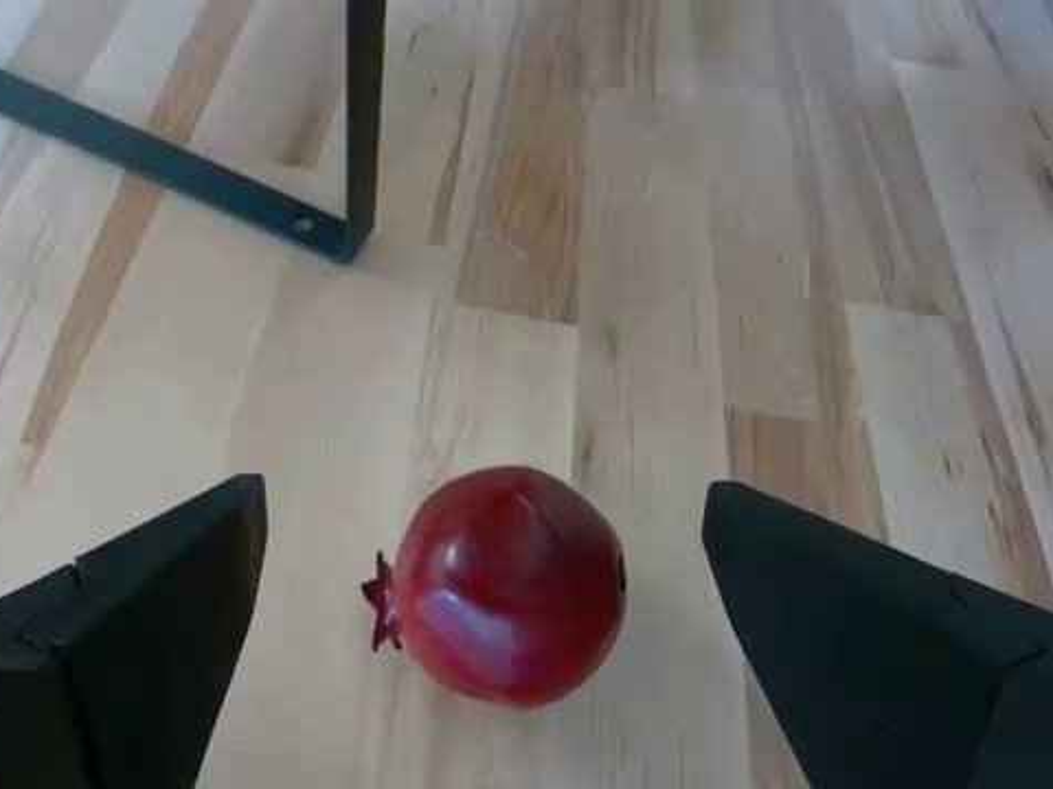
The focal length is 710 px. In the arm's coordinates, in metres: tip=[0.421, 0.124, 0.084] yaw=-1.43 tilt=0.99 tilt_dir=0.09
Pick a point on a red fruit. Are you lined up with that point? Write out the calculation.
Red fruit: at (499, 592)
Spot straight below the gripper: (473, 591)
Offset right in the picture ≈ 0.004 m
Offset up in the picture ≈ -0.001 m
Picture right, in the arm's axes = (cos(yaw), sin(yaw)) = (cos(-1.43), sin(-1.43)) = (0.140, -0.990)
Picture up, in the arm's axes = (-sin(yaw), cos(yaw)) = (0.990, 0.140)
Move = offset right × picture right + offset up × picture up = 0.004 × (0.140, -0.990) + (-0.001) × (0.990, 0.140) = (0.000, -0.004) m
New position = tip + move = (0.421, 0.124) + (0.000, -0.004) = (0.421, 0.120) m
Length of the move = √(0.000² + (-0.004)²) = 0.004 m
Lined up (within 0.02 m)? 0.004 < 0.02, so yes
